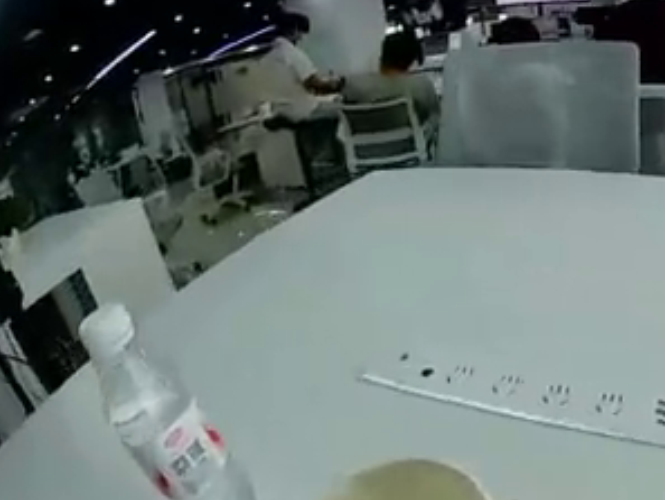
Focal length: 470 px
Judge whether the white power strip seen at 542,400 lies more than 50 cm away from the camera.
no
how much deeper in the frame is pixel 408,285 than pixel 350,344
8.0 cm
Pixel 625,146 or pixel 211,476: which one is farther away from the camera?
pixel 625,146
Does pixel 592,169 fall at a range of less than 40 cm from the camera?
no
Please report the distance between the lens and pixel 471,214.
72.3 cm
